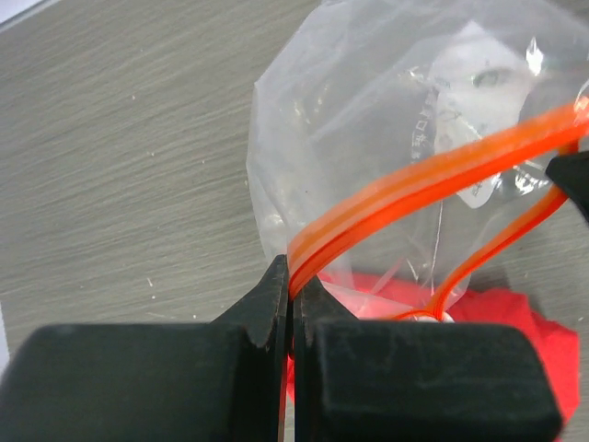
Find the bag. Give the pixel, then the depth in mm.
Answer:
(368,110), 340 mm

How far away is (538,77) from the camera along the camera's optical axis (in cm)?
29.9

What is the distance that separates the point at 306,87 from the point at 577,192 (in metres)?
0.247

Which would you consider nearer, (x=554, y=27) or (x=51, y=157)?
(x=554, y=27)

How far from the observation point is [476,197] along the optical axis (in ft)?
1.017

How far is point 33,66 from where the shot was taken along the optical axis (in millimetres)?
461

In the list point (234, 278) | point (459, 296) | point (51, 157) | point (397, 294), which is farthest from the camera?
point (51, 157)

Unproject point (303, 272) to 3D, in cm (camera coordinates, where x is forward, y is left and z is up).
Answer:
(11.9, -0.3, -1.6)

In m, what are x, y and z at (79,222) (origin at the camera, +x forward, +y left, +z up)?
(0.439, 0.264, 0.001)

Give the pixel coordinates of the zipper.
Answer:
(433,170)

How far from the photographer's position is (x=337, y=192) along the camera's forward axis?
331 millimetres

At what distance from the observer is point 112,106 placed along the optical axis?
424mm

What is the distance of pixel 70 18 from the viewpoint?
1.451 feet

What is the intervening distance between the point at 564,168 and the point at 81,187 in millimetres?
476

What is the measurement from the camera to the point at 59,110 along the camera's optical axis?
448 mm

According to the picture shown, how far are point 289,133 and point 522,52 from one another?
21.3 centimetres

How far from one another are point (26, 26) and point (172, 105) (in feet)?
0.837

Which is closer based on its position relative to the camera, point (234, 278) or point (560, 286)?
point (560, 286)

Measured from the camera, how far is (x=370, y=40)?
34.0cm
